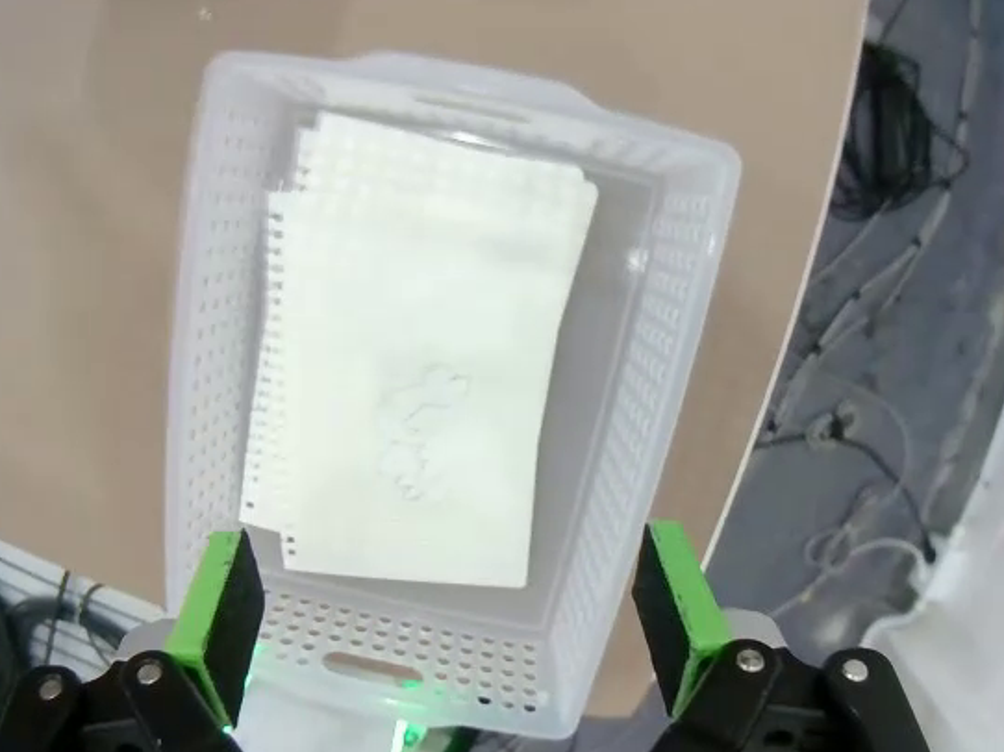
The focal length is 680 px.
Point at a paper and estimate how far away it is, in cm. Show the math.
Pixel: (425, 252)
Edges: (265, 333), (547, 385)
Size in pixels = sqrt((547 - 265)^2 + (385 - 333)^2) = 287 px
Real size ≈ 14.7 cm
Distance from the camera = focal length * real size / size in pixels = 680 * 14.7 / 287 = 34.8 cm
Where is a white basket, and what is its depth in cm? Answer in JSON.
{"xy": [502, 660], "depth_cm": 35.6}
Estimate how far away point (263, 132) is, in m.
0.285
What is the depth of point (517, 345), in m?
0.334
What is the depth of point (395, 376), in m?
0.339
